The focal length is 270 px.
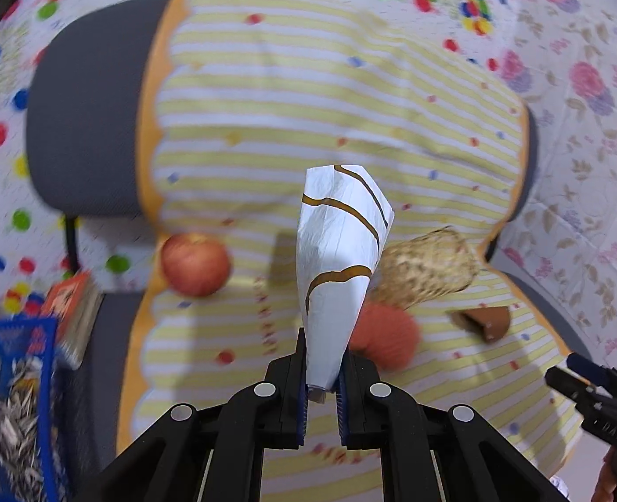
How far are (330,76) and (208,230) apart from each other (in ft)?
0.701

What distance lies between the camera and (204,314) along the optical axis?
0.257 m

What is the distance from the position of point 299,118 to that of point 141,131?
0.160 metres

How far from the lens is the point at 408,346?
0.694ft

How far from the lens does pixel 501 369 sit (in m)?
0.234

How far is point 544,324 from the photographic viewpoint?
305mm

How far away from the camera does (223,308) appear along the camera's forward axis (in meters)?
0.267

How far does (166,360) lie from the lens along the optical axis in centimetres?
20.3

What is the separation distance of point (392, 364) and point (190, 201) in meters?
0.254

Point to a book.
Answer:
(74, 309)

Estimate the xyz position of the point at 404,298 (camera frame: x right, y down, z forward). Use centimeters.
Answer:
(9.7, 4.7, 25.8)

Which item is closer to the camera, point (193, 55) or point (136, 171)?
point (193, 55)

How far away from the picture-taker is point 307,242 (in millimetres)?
113

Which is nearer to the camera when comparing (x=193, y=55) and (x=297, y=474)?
(x=297, y=474)

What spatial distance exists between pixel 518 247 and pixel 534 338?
40.4cm

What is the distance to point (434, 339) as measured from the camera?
26.1 cm

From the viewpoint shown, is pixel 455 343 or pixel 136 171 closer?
pixel 136 171

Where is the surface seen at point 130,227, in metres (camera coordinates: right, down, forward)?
(-0.306, -0.045, 0.392)
